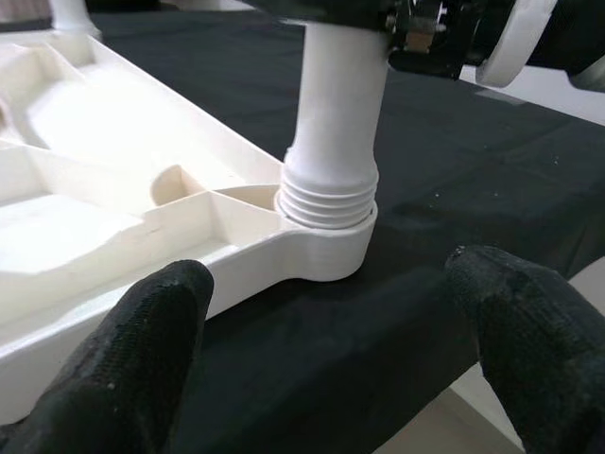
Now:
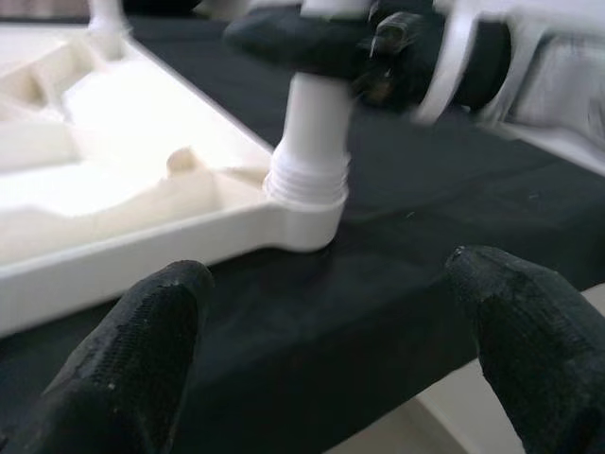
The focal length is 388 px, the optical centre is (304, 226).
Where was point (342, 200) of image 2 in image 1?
[373, 218]
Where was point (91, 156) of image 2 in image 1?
[63, 184]
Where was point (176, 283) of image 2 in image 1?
on the gripper
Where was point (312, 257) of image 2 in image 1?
[342, 287]
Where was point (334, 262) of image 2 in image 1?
[369, 290]
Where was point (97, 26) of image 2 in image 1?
[61, 26]
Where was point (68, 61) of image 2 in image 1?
[30, 71]
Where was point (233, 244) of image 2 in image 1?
[244, 286]
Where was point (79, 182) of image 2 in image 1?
[50, 218]
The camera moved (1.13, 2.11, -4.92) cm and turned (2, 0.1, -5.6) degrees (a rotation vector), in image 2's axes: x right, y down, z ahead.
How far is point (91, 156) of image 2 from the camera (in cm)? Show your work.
Match in image 1: (63, 184)
Lens distortion: small
Corrected for the turn = (63, 184) rotated by (-2, -0.1, 5.6) degrees = (68, 174)
Parallax in x = 68 − 91 = -23 px
Pixels from centre = 68 − 304 = -236 px
Depth = (focal length × move right − pixels from centre × move ahead) / parallax = (388 × 1.13 − (-236) × (-4.92)) / (-23) = (438.44 − 1161.12) / (-23) = -722.68 / (-23) = 31.4 cm
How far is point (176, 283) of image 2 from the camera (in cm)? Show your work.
Match in image 1: it moves with the camera, so can't triangulate
Estimated depth ≈ 8.3 cm
